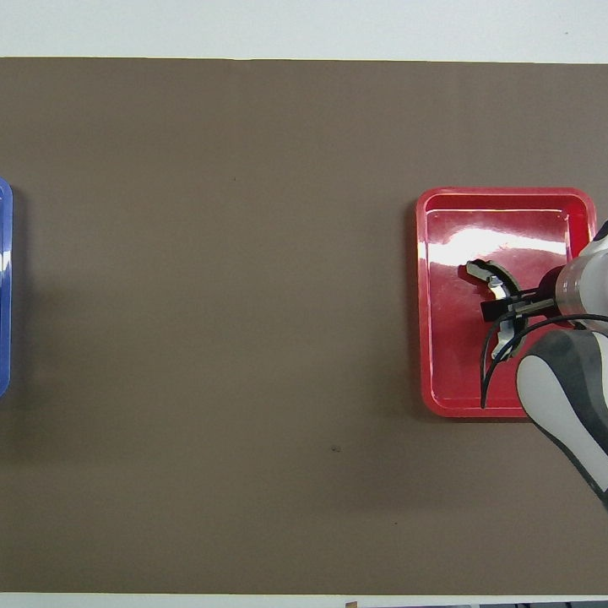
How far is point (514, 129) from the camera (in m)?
0.89
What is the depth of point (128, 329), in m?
0.85
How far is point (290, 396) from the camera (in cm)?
84.3
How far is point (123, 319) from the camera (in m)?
0.85
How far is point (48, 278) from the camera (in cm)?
86.8
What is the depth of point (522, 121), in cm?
88.8
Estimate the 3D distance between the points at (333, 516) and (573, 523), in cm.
33.8
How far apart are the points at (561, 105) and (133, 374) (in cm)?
76.9
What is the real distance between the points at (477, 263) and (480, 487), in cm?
32.4
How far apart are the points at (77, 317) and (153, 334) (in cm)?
11.6
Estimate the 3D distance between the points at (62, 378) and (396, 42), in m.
0.73
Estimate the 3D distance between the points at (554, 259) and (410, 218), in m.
0.22
